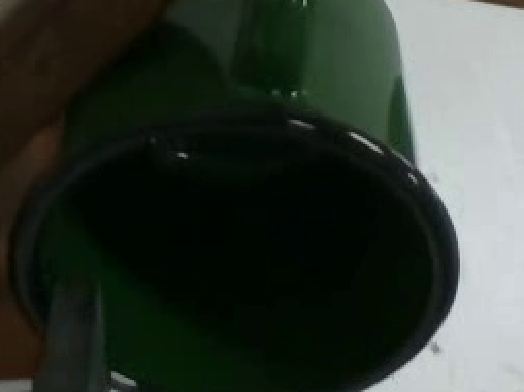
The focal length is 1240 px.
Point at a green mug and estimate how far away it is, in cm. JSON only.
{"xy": [246, 215], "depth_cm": 31.7}
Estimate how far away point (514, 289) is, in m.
0.512
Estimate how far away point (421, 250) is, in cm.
25.6
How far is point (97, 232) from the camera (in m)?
0.305
